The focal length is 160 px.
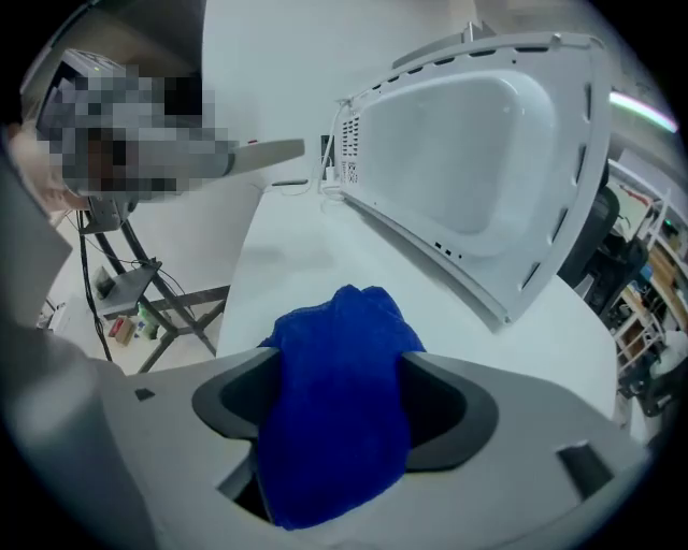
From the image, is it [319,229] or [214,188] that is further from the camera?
[214,188]

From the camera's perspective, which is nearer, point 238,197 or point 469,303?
point 469,303

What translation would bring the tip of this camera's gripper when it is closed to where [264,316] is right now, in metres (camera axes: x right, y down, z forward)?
(-0.066, -0.010, 0.040)

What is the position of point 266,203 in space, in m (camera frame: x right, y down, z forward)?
(-0.232, -0.218, 0.462)

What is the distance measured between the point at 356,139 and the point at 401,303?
1.023 feet

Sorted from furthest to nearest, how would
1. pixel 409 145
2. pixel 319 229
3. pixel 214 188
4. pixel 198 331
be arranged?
pixel 198 331 > pixel 214 188 > pixel 319 229 > pixel 409 145

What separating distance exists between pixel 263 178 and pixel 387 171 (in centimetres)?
78.7

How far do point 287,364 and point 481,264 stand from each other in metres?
0.176

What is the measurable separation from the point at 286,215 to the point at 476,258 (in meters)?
0.369

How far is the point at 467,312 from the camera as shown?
14.2 centimetres

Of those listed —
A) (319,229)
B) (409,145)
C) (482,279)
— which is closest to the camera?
(482,279)

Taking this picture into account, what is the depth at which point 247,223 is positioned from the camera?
0.852 metres

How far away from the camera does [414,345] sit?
9.4 centimetres

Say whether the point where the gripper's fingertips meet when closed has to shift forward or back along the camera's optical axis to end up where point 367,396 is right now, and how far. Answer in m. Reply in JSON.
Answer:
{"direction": "back", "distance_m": 0.035}

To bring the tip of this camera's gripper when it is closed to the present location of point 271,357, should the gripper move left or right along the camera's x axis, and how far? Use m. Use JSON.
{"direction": "left", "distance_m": 0.028}

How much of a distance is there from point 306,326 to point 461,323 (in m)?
0.145

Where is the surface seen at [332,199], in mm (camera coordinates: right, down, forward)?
(-21, -213, 446)

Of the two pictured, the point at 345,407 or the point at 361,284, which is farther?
the point at 361,284

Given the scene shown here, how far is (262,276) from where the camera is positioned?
0.632ft

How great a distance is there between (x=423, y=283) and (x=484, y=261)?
0.233 ft

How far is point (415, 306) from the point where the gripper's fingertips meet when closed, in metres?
0.097

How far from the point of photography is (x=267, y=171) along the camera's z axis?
2.359ft

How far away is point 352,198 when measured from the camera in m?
0.361

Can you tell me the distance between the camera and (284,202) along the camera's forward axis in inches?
17.74

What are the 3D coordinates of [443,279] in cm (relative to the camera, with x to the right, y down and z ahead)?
(12.7, 0.9, 18.0)

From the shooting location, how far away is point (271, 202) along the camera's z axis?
0.465 m

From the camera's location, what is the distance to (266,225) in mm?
324
